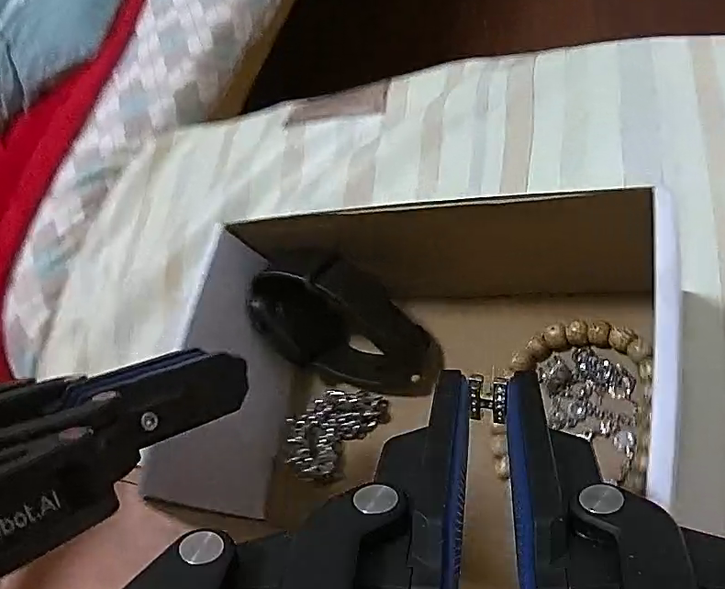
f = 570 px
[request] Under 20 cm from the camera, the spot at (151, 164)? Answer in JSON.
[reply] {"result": false}
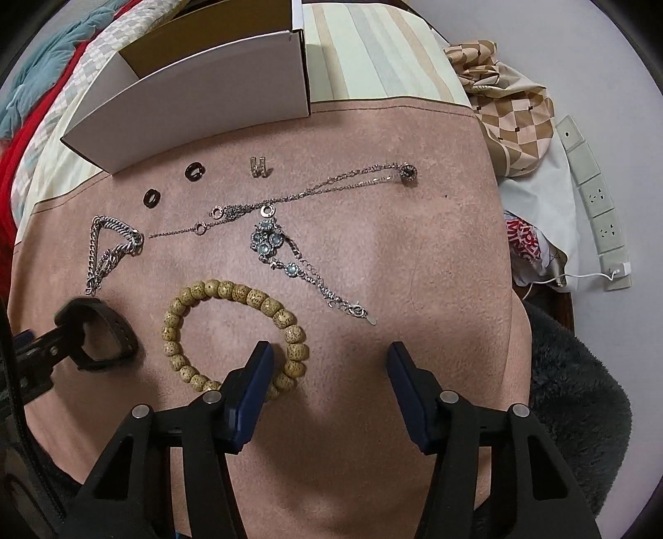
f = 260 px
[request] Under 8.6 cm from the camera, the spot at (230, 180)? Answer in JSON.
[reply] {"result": false}
